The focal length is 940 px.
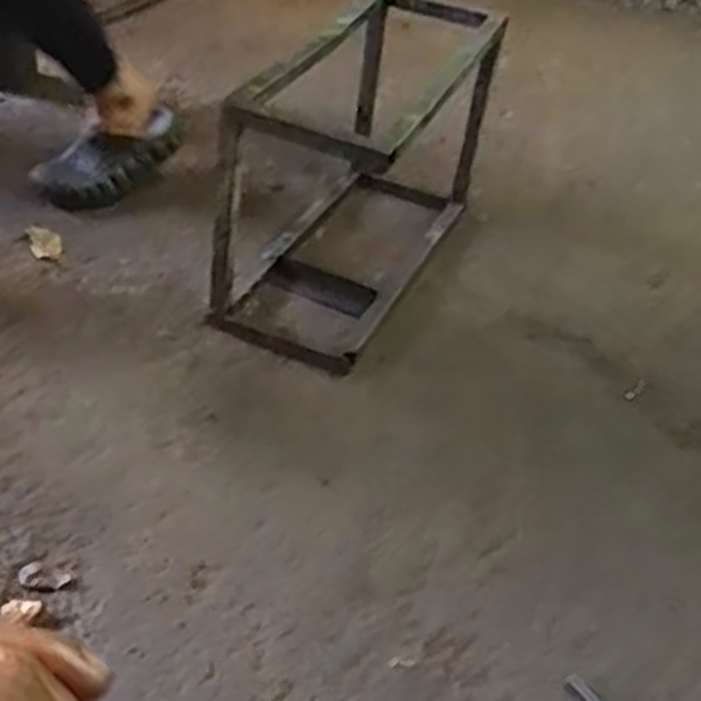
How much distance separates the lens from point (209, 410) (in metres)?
1.25

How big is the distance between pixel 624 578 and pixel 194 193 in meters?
0.95

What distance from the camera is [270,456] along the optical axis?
120.3cm

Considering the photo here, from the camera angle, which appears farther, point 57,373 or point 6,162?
point 6,162

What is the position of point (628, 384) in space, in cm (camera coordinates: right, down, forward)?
(40.5, 5.2, 139.6)

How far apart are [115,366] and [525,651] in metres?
0.66

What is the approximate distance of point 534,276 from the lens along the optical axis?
5.167 feet

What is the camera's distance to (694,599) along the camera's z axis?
1.10m

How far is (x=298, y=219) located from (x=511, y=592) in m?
0.78

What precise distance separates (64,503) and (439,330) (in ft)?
2.07

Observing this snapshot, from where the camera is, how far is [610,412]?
1350mm

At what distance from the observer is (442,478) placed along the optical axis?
3.895 feet

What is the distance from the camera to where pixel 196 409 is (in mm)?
1247

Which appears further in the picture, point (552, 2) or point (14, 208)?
point (552, 2)

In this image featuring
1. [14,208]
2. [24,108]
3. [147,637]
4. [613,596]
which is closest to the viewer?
[147,637]

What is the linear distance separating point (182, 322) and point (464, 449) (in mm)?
458

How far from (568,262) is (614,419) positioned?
36.6cm

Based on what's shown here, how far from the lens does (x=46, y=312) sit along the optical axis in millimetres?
1359

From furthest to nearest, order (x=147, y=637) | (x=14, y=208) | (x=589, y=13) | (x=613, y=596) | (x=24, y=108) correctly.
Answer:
(x=589, y=13)
(x=24, y=108)
(x=14, y=208)
(x=613, y=596)
(x=147, y=637)

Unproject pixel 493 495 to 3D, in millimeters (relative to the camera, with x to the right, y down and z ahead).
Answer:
(179, 184, 1179)

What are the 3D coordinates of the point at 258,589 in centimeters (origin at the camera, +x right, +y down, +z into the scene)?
(-10.4, 26.9, 103.2)

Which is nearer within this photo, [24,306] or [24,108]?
[24,306]

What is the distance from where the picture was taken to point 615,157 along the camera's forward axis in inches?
76.09
